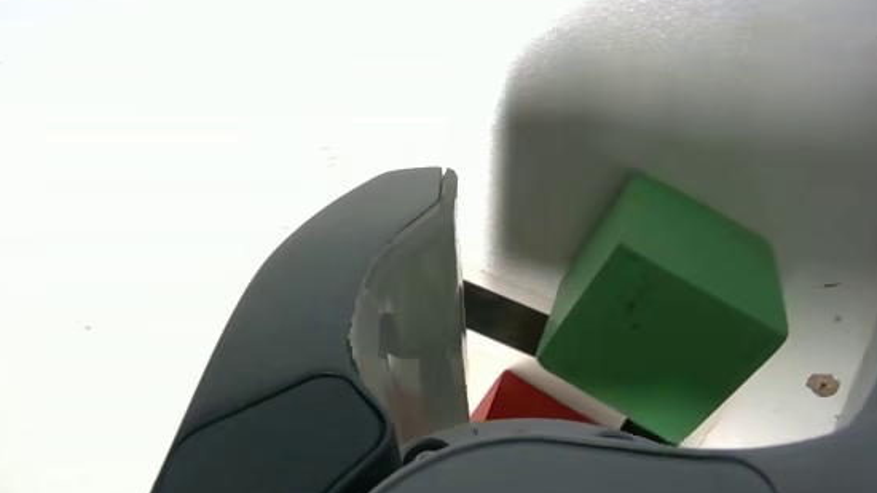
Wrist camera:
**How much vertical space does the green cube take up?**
About 4.1cm.

